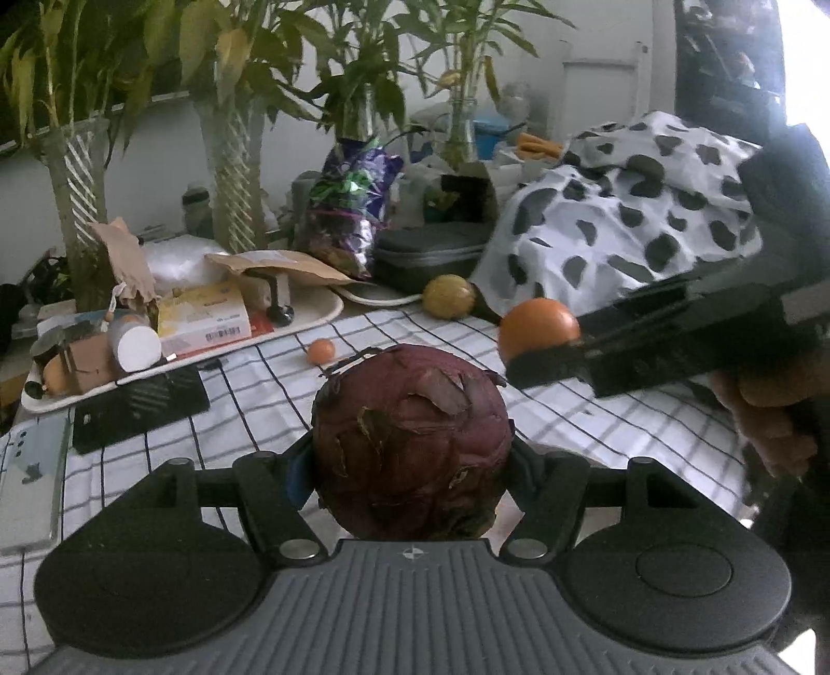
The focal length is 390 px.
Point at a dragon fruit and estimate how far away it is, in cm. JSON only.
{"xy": [413, 430], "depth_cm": 10.3}
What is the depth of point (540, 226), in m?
0.49
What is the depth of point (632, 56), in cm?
80.0
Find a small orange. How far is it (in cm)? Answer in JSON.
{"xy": [534, 324], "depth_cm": 20.4}
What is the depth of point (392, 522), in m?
0.10
